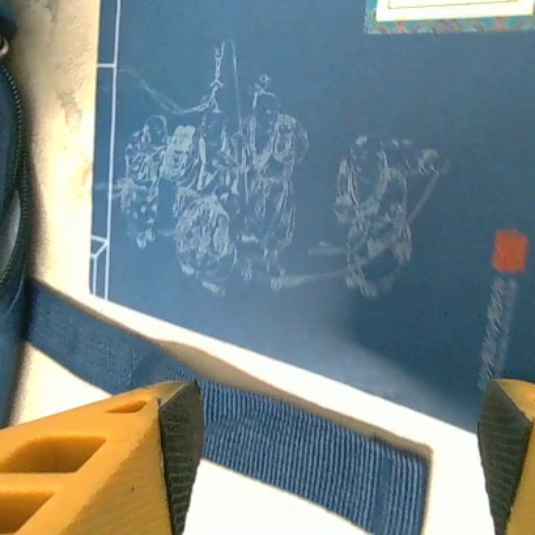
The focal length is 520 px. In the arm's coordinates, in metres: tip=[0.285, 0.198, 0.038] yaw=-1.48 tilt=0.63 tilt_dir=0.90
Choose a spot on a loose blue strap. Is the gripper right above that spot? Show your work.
Loose blue strap: pixel (288, 445)
Where the gripper would land: (385, 371)
Offset right in the picture ≈ -0.028 m
Offset up in the picture ≈ -0.026 m
Picture right, in the arm's axes = (cos(yaw), sin(yaw)) = (cos(-1.48), sin(-1.48)) = (0.091, -0.996)
Picture up, in the arm's axes = (-sin(yaw), cos(yaw)) = (0.996, 0.091)
Move = offset right · picture right + offset up · picture up = -0.028 · (0.091, -0.996) + (-0.026) · (0.996, 0.091) = (-0.028, 0.026) m
Target = tip + move = (0.285, 0.198) + (-0.028, 0.026) = (0.257, 0.224) m
Distance to move = √((-0.028)² + 0.026²) = 0.038 m
Lined up (within 0.02 m)? 0.038 ≥ 0.02, so no
